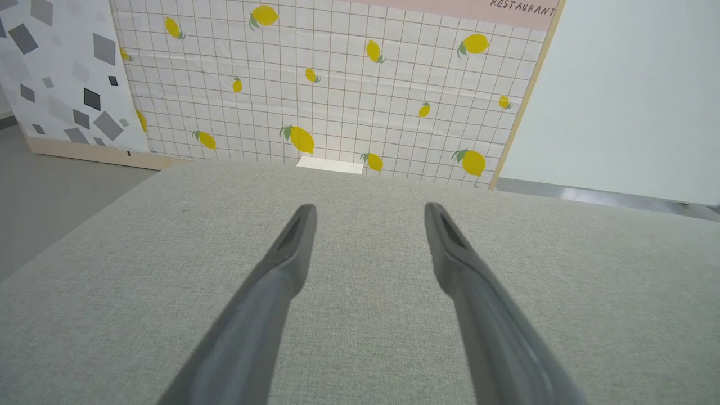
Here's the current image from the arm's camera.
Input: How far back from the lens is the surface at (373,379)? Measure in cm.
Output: 18.6 cm
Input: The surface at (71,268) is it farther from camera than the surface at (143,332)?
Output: yes
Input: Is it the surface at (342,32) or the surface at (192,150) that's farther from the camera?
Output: the surface at (192,150)
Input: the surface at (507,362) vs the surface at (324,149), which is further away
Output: the surface at (324,149)
